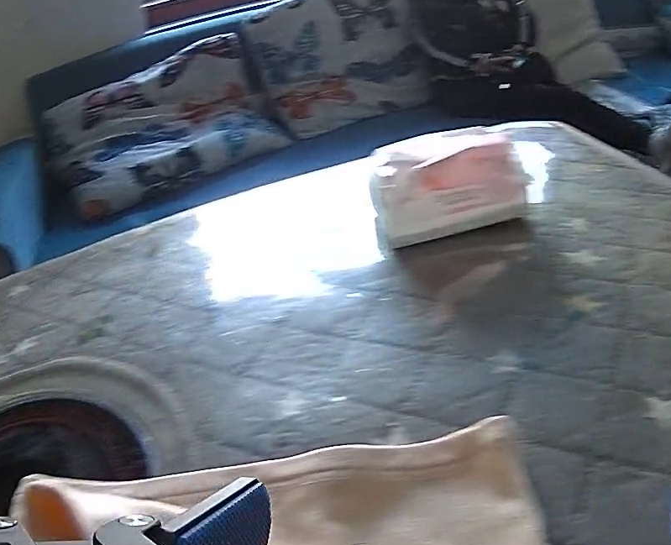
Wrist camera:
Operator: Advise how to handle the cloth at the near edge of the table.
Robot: Pinch a raised fold or edge of the cloth and lift it slowly so it doesn't drag other things along.
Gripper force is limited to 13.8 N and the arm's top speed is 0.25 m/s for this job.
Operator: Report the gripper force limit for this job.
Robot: The gripper force limit is 13.8 N.
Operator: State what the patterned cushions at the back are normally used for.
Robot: Resting or leaning on comfortably
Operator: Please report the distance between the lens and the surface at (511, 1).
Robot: 1761 mm
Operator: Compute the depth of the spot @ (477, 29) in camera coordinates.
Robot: 1754 mm
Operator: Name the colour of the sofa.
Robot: Blue
